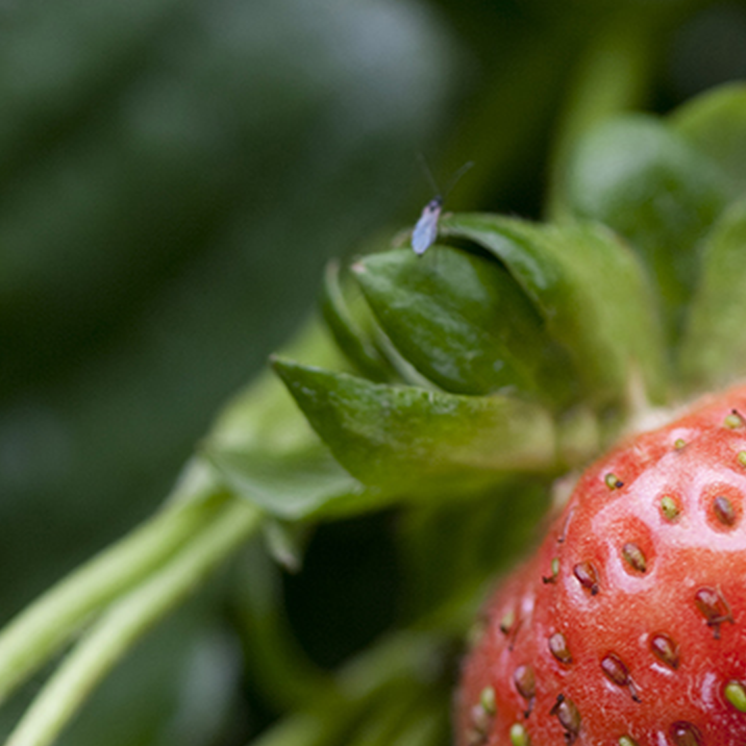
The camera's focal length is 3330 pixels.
* **the blurred leaf @ (57, 59) distance to camera:** 8.5 inches.
* **the green sepal @ (419, 430) depth estimate:** 5.7 inches.
